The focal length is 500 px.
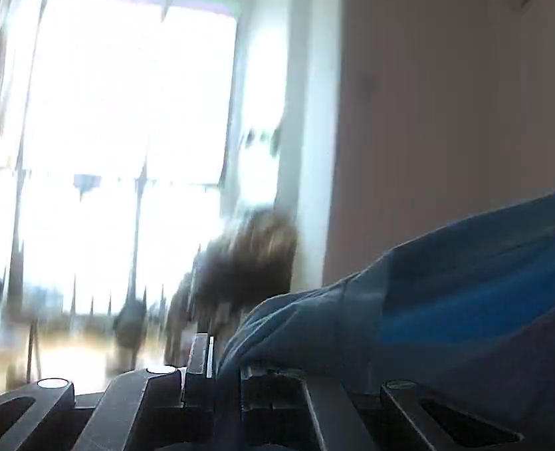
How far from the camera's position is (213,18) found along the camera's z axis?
276.0cm

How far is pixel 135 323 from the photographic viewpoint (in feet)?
7.528

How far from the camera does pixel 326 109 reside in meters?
1.802

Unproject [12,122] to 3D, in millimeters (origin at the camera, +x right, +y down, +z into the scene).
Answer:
(-1402, -562, 2351)

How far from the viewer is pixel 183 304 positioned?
2.167 m

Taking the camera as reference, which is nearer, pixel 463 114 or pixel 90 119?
pixel 463 114

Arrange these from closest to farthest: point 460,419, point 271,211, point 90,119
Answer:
point 460,419 < point 271,211 < point 90,119

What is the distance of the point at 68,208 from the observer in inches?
98.12

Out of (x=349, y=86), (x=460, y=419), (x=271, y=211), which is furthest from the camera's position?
(x=271, y=211)

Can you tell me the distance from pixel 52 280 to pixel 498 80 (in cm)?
240.7

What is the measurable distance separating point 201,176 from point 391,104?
50.18 inches

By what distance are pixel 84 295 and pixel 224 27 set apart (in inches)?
68.44

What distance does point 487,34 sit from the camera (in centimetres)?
199.7

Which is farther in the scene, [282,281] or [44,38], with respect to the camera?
[44,38]

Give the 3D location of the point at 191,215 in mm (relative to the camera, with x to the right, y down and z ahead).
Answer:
(-480, -54, 2752)

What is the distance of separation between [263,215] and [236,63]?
1.121m

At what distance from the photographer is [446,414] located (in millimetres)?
86

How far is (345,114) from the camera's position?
5.858 ft

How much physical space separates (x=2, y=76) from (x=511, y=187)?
254.4 centimetres

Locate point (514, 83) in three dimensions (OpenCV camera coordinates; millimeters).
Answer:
(998, -587, 1858)

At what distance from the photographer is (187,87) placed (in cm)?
272.3

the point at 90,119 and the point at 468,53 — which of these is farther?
the point at 90,119

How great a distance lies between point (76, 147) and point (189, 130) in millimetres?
642
